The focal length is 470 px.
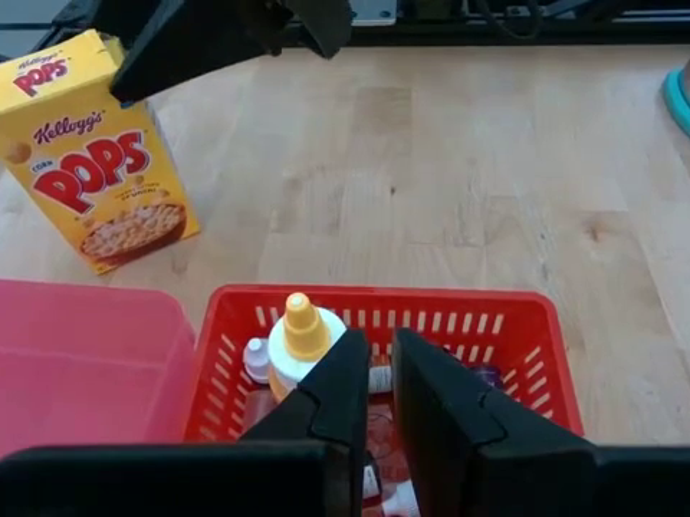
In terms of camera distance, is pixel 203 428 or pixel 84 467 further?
pixel 203 428

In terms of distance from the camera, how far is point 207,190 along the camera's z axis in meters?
0.334

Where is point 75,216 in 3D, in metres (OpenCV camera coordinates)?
(-0.150, -0.024, 0.253)

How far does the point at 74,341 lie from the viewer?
9.65 inches

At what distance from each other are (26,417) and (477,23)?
1.460ft

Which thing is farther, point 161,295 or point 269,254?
point 269,254

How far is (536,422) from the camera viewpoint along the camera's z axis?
6.4cm

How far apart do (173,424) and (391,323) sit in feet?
0.340

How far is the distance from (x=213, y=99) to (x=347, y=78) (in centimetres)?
11.8

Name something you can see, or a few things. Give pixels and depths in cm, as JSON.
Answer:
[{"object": "orange basket", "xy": [522, 323], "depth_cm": 21.2}]

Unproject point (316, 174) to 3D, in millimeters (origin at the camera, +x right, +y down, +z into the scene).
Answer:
(-21, -61, 339)

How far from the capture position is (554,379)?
18.7cm

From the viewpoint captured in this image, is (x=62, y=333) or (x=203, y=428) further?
(x=62, y=333)

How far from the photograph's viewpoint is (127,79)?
0.209 m

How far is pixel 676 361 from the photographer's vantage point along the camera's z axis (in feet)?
0.789

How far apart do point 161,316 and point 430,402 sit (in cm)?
16.7

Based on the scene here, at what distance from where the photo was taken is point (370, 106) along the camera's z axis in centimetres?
38.2

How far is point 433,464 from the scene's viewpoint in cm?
7.5
